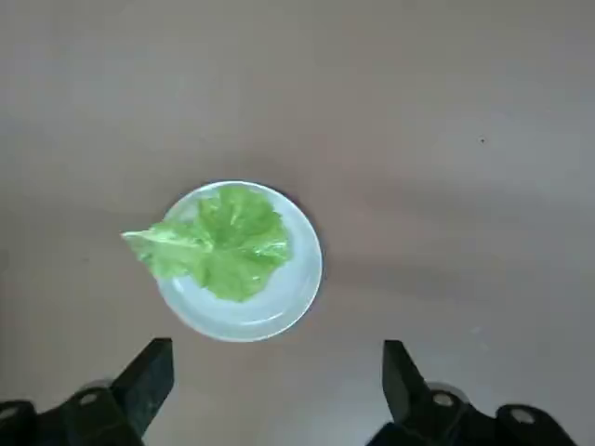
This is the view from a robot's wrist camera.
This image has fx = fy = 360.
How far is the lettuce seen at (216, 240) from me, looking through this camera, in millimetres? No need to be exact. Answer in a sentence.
From the lens, the lettuce seen at (216, 240) is about 397 mm away.

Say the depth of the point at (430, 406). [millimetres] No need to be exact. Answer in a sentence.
The point at (430, 406) has a depth from the camera of 93 mm.

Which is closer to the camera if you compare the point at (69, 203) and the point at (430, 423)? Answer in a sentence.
Between the point at (69, 203) and the point at (430, 423), the lens is nearest to the point at (430, 423).

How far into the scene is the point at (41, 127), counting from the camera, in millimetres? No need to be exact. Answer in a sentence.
The point at (41, 127) lies at roughly 384 mm from the camera.

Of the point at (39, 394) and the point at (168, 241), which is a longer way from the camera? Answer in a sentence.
Measured from the camera, the farther of the point at (39, 394) and the point at (168, 241) is the point at (39, 394).

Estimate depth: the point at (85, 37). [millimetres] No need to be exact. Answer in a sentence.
In camera coordinates, the point at (85, 37) has a depth of 363 mm.

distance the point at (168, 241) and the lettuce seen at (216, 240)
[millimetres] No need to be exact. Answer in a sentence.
As the crow flies, the point at (168, 241) to the lettuce seen at (216, 240) is 50 mm.

